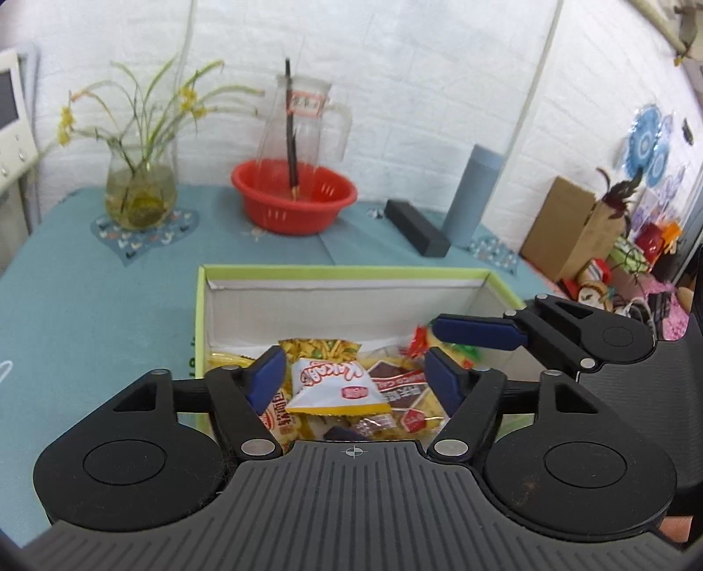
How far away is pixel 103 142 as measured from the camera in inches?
15.44

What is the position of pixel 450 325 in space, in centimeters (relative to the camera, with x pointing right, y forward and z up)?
(5.4, 18.8, -3.0)

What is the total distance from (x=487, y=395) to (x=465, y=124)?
637 mm

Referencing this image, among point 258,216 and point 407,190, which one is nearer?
point 258,216

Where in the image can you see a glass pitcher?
(303, 131)

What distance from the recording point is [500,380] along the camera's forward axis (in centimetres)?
9.1

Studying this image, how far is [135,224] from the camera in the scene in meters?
0.357

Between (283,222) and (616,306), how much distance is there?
0.805 metres

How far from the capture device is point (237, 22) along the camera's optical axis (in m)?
0.361

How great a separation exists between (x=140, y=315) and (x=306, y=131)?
0.327 meters

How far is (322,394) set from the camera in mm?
204

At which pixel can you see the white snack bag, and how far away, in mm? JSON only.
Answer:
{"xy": [336, 382], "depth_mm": 214}

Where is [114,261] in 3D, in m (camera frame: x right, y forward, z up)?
(-0.293, 0.311, 0.017)

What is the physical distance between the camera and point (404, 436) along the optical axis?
212 mm

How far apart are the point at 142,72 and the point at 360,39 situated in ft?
1.169

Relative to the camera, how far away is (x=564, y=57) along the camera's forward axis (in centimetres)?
52.5

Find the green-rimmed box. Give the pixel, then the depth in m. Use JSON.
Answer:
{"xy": [200, 316], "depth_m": 0.181}

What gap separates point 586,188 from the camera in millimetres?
818

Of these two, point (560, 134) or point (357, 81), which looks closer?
point (357, 81)
